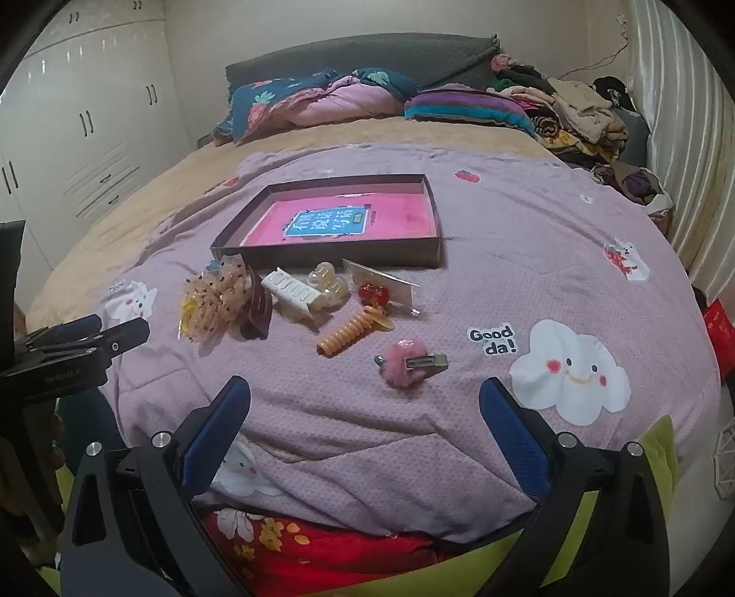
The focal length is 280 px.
(1) In this photo, does the surface at (316,177) lie less than 0.75 meters from the point the shot was taken from?
Solution: Yes
(2) Compute the depth of the surface at (448,396) in camera coordinates. Report lengths in m.
Solution: 0.21 meters
(3) How distant is the surface at (274,104) from the surface at (316,177) (m)?
Solution: 0.93 meters
(4) I need to know which of the surface at (507,363) and the surface at (404,478) is farther from the camera.
Solution: The surface at (507,363)
